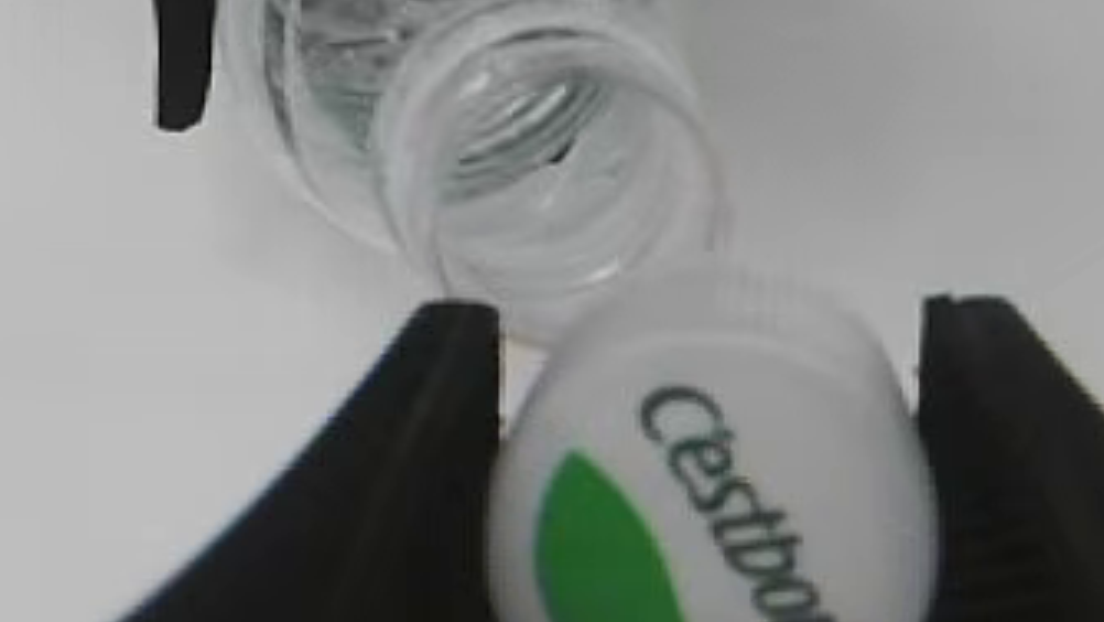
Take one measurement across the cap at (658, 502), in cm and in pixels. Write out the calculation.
Real size: about 2.9 cm
Edge pixels: (496, 462), (932, 571)
Apparent size = sqrt((932 - 496)^2 + (571 - 462)^2) = 449 px
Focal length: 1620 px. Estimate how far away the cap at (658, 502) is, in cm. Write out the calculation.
Depth = focal length * real size / apparent size = 1620 * 2.9 / 449 = 10.5 cm
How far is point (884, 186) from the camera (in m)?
0.353
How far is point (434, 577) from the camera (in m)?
0.096
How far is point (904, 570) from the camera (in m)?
0.105
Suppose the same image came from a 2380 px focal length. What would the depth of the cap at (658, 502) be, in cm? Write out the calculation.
Depth = focal length * real size / apparent size = 2380 * 2.9 / 449 = 15.4 cm
